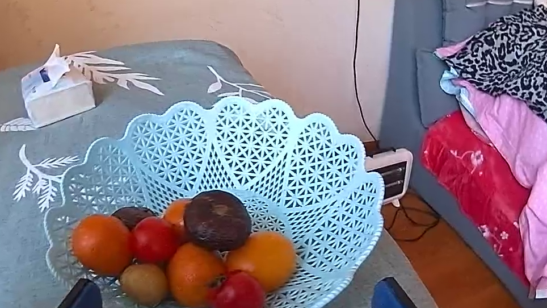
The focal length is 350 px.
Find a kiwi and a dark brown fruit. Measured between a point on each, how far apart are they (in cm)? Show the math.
Kiwi: pixel (145, 283), depth ≈ 18.5 cm
Dark brown fruit: pixel (218, 220), depth ≈ 19.1 cm
Difference in the image plane ≈ 5.3 cm
Depth difference = 19.1 - 18.5 = 0.6 cm
Straight-line distance = √(difference in the image plane² + depth difference²) = √(5.3² + 0.6²) = 5.3 cm
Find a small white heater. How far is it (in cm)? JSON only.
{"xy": [391, 172], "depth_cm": 128.7}
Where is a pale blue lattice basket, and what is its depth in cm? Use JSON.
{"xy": [238, 132], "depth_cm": 29.7}
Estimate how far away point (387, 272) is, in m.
0.216
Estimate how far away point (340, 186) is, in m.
0.235
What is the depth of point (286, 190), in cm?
27.0
